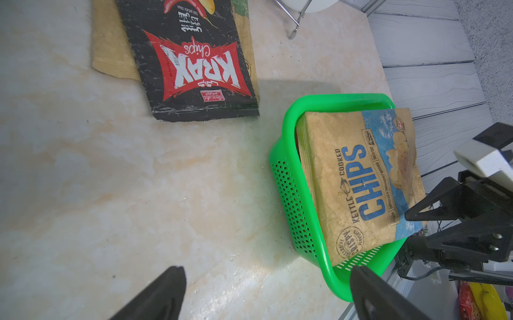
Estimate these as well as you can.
Based on the image, should the gripper go right or left to line up with the tan CHIPS bag @ 357,148?
Answer: Right.
Is the gap between the gripper fingertips and the green basket @ 294,174 larger than 20 cm, measured in a straight line? Return a boolean.
Answer: False
If the gripper travels 30 cm the way it's pointing, do its fingertips pass the point level with the tan CHIPS bag @ 357,148? Return a boolean.
Answer: True
